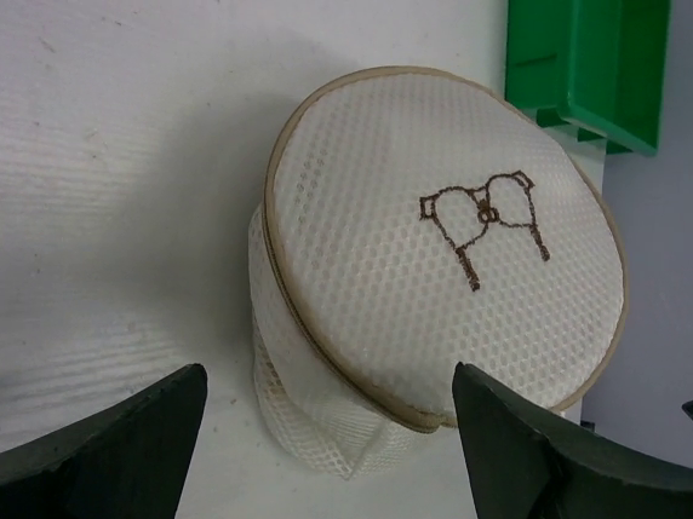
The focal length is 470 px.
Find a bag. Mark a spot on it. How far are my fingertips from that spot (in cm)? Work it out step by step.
Where the fingertips would meet: pixel (335, 372), depth ~ 14.8 cm
Bag: pixel (439, 242), depth ~ 16.9 cm
Ahead = object depth - fingertip depth = 16.9 - 14.8 = 2.1 cm
Right of the fingertips ~ 3.6 cm
Down from the fingertips ~ -4.3 cm
Total distance = sqrt(ahead**2 + right**2 + down**2) = sqrt(2.1**2 + 3.6**2 + (-4.3)**2) = 6.0 cm
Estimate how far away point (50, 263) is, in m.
0.17
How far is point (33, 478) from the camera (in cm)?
6.8
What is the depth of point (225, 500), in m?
0.24
